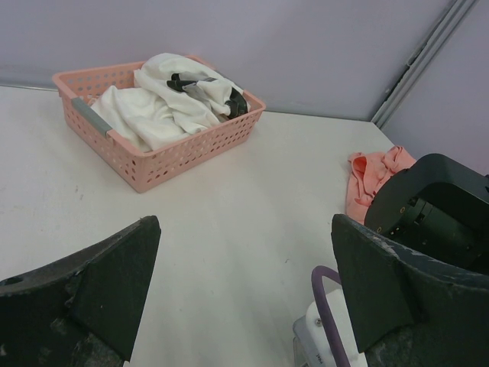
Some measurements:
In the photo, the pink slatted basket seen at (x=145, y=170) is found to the left of the gripper.
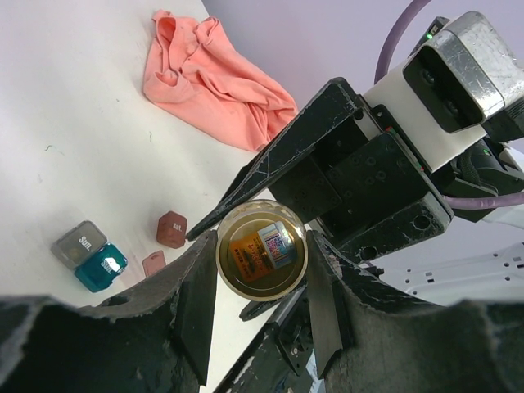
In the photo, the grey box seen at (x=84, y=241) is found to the left of the gripper.
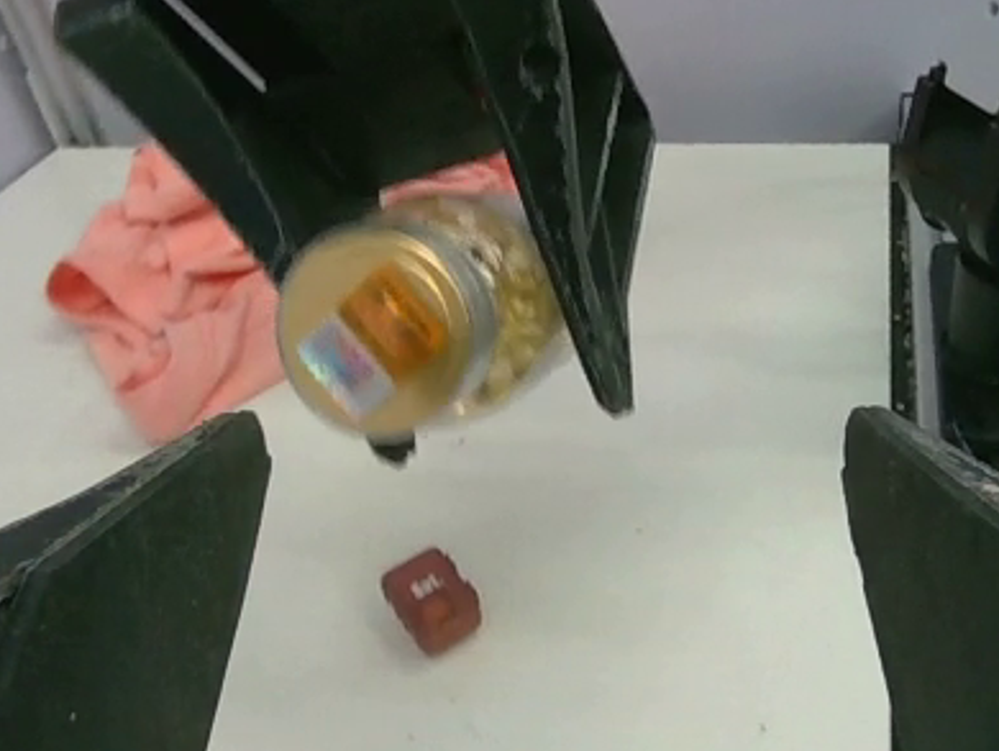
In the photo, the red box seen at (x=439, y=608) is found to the left of the gripper.
